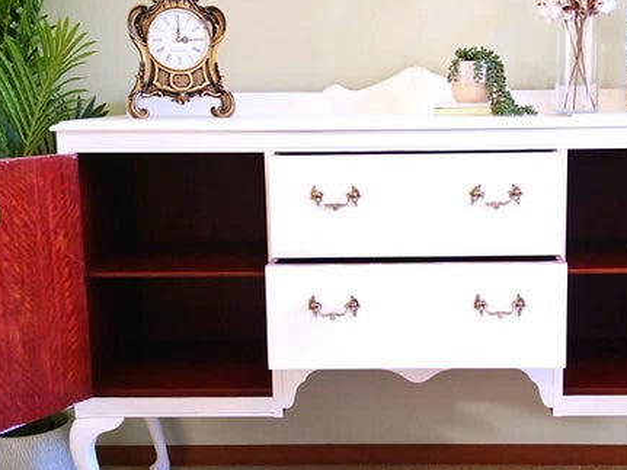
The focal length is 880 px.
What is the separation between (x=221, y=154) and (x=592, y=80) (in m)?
0.90

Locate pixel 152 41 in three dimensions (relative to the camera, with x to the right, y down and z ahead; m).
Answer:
(-0.34, -0.41, 1.92)

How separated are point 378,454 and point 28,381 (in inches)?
36.8

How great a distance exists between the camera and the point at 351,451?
2.29 metres

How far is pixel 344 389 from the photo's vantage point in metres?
2.28

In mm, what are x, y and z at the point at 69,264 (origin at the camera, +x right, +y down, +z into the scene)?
(-481, 58, 1809)

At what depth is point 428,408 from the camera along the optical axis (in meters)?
2.26

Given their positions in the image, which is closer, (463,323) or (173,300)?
(463,323)

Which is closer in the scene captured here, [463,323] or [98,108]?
[463,323]

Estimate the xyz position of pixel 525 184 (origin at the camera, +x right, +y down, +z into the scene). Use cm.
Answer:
(41, -10, 165)

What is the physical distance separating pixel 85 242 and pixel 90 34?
0.66 m

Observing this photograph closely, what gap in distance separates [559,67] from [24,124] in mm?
1152

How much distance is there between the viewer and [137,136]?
1779mm

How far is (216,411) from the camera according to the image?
1.85m

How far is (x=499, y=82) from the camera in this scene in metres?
1.84

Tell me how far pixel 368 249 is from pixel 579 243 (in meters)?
0.61

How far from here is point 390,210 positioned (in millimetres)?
1684

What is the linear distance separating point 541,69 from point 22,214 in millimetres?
1222

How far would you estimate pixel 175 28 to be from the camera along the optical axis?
6.28 feet

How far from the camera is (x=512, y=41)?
2115 millimetres

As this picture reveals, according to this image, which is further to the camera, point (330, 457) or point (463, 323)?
point (330, 457)
